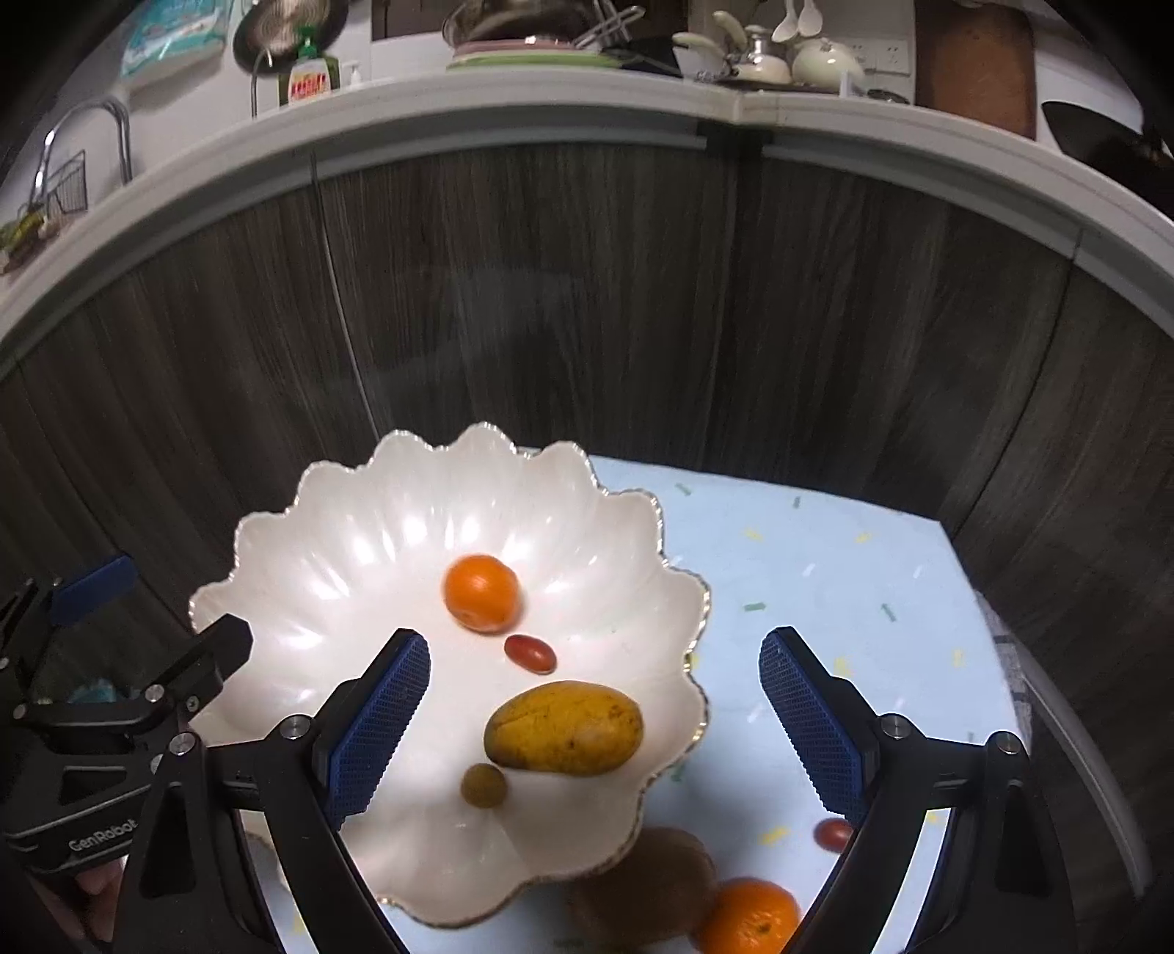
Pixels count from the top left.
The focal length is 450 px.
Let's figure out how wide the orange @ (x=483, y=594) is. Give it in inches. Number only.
1.7
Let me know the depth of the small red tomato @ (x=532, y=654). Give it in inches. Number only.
9.2
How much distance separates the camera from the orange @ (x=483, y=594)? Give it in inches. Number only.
9.2
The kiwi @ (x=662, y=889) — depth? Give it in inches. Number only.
5.0
